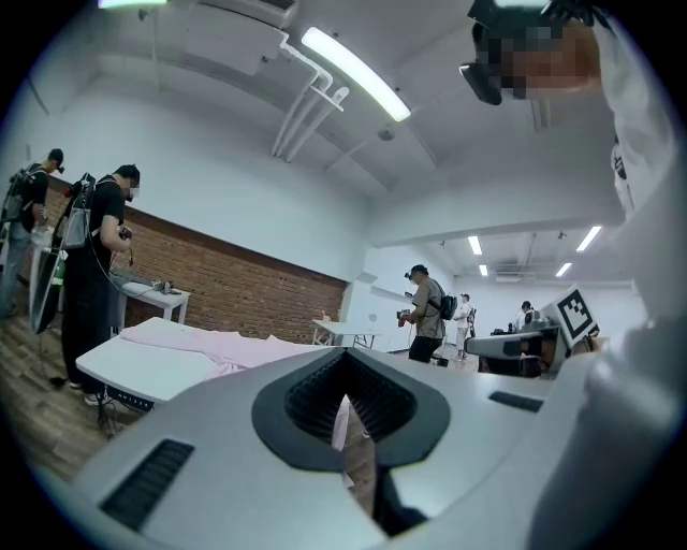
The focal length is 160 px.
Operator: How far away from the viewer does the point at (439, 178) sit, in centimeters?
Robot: It's roughly 186.6 centimeters from the lens.
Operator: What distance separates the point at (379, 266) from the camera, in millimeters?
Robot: Close to 2804 millimeters.
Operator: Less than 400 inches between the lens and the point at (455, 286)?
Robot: Yes
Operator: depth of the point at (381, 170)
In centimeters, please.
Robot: I'd estimate 235.9 centimeters.
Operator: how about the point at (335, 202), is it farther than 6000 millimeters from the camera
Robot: No
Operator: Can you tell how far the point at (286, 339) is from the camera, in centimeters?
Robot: Its depth is about 225.4 centimeters.
